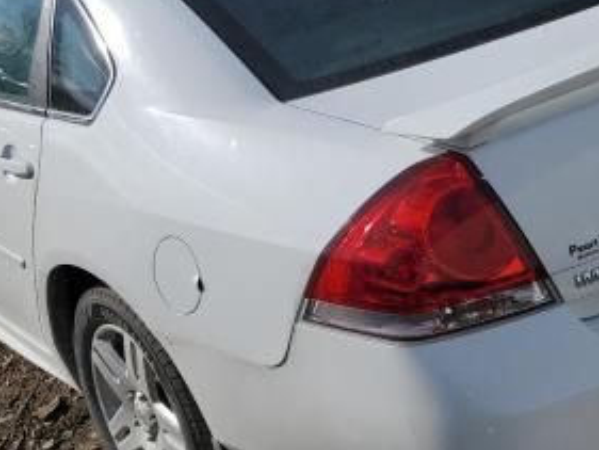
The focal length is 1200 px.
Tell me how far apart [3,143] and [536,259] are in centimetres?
168

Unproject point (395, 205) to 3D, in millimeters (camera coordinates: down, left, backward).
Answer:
(-35, -176, -2195)

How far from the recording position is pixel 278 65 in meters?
2.70

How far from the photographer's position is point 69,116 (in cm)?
299

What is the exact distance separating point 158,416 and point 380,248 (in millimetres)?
988

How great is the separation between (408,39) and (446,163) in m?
0.69

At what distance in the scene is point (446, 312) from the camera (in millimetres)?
2168

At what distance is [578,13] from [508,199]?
3.01 feet

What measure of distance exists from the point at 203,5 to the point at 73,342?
0.98 metres

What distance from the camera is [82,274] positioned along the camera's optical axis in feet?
10.0

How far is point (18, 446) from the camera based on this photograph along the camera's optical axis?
374cm

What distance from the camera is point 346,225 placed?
2229 mm

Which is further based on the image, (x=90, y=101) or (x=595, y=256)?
(x=90, y=101)

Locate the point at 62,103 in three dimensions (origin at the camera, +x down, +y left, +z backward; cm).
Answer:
(-31, 60, -304)

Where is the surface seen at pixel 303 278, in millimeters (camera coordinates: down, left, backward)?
(101, -8, -2270)

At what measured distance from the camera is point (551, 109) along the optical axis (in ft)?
7.36

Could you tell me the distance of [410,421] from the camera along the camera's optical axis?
2.15 meters

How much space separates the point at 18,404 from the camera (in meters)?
3.99

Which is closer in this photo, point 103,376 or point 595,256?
point 595,256

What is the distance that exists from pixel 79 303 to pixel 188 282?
63 centimetres
